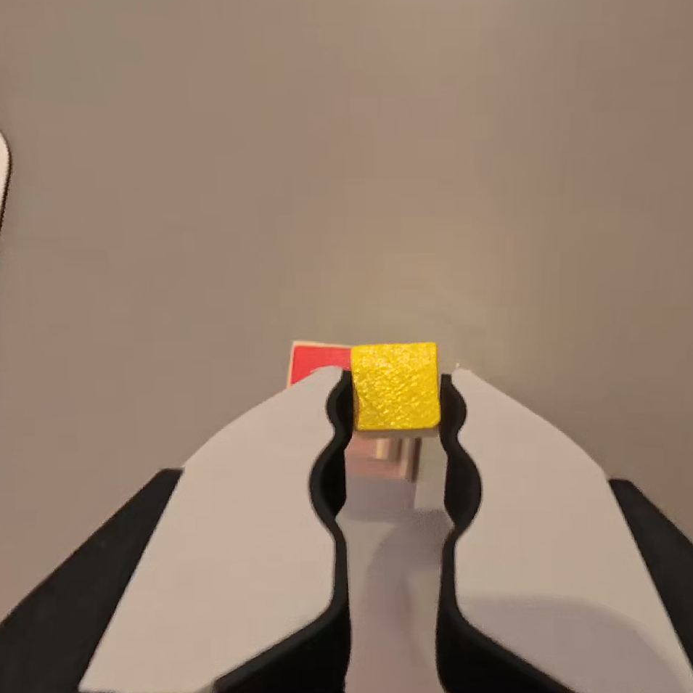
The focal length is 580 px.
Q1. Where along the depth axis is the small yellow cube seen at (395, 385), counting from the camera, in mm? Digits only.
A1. 133

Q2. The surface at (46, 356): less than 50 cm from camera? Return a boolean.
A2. true

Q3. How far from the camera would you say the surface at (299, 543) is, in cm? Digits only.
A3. 7.9

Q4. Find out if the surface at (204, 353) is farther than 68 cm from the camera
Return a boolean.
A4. false

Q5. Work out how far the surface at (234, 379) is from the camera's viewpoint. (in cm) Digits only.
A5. 30.8

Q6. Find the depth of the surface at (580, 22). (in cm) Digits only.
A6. 32.9

